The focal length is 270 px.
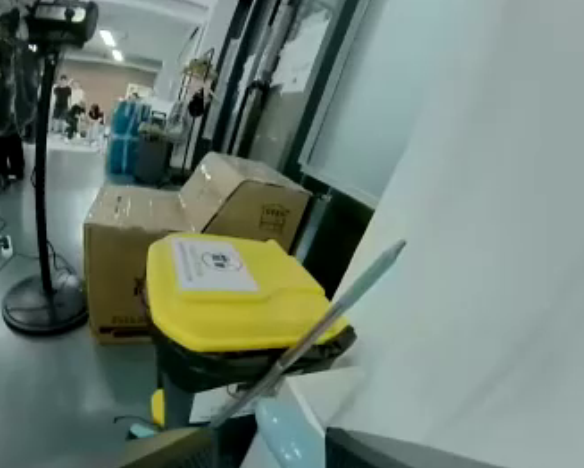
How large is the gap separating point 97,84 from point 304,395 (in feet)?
20.174

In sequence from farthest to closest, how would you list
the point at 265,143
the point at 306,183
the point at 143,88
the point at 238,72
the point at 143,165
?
the point at 143,88 > the point at 143,165 > the point at 238,72 > the point at 265,143 > the point at 306,183

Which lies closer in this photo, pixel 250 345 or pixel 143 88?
pixel 250 345

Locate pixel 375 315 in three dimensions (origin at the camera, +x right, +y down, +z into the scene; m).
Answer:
(0.166, 0.153, 0.499)

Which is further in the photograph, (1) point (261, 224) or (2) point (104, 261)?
(1) point (261, 224)

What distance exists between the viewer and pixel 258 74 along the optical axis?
194.4cm

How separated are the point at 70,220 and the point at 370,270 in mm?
2161

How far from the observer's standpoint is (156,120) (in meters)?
3.041

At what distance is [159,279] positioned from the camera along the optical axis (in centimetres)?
44.8

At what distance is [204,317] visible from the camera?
39.6 cm

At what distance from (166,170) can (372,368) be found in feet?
10.632

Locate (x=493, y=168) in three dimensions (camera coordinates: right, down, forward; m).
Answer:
(0.304, -0.112, 0.372)

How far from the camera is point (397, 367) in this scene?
0.439 meters

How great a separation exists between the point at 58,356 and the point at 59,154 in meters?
4.039

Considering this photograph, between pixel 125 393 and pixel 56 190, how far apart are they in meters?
2.421

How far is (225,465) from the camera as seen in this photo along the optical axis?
1.851ft

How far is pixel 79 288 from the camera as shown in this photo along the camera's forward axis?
96.5 centimetres

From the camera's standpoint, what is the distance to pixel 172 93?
375.8 cm

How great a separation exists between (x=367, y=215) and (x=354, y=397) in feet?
3.118

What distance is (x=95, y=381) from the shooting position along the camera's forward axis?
659 mm

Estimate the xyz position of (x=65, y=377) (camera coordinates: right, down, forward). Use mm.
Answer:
(-748, 431, 618)

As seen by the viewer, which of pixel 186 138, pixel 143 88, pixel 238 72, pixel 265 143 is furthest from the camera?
pixel 143 88

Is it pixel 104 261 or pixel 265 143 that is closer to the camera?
pixel 104 261
